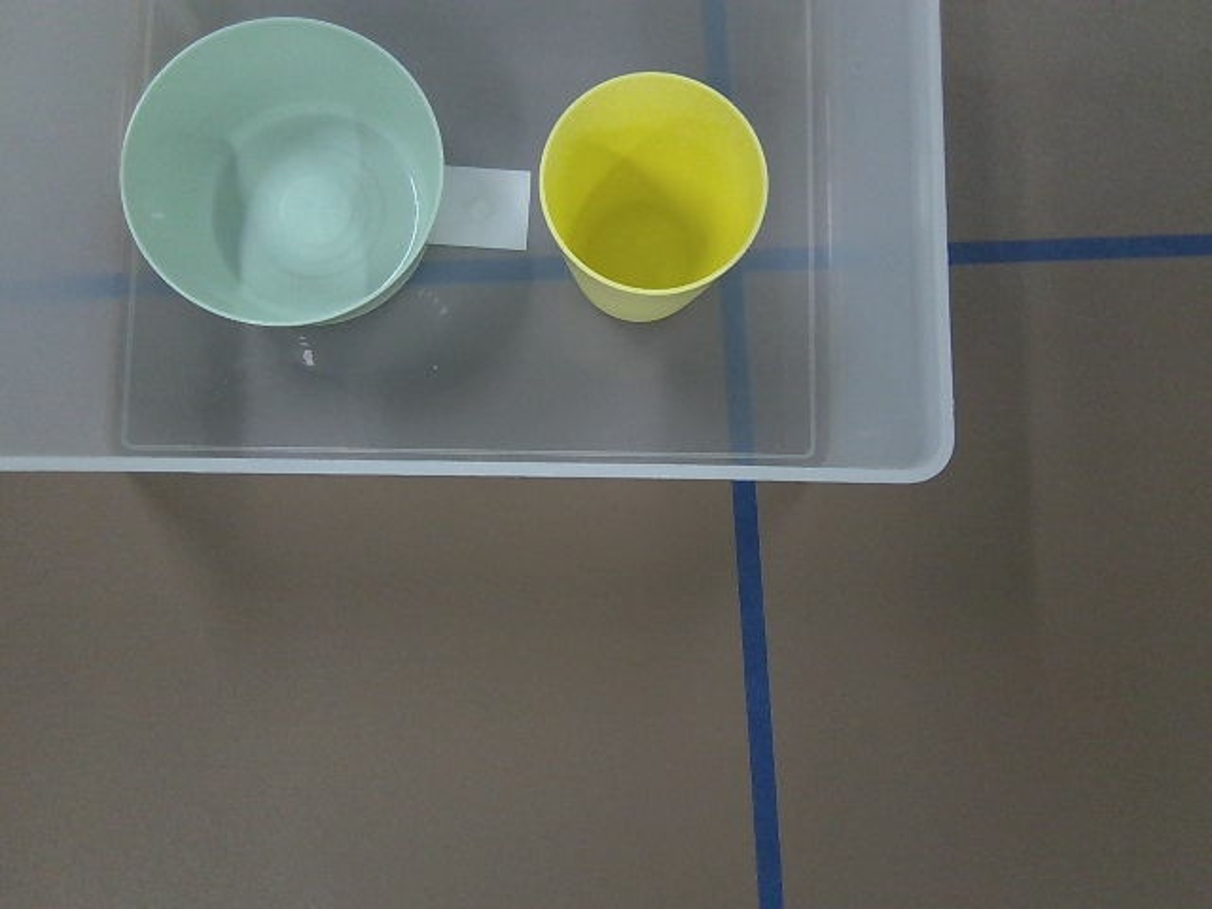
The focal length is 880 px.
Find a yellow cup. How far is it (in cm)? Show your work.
Position in the image: (654, 190)
Opposite edges: (556, 243), (754, 133)
Span in the image = √((754 - 556)² + (243 - 133)²) = 227 px
True span ≈ 8.5 cm
Distance = focal length · true span / span in the image = 880 · 8.5 / 227 = 33.0 cm
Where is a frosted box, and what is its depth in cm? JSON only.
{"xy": [474, 464], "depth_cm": 26.8}
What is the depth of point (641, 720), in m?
0.361
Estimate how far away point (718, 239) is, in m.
0.347
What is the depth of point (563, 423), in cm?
37.0
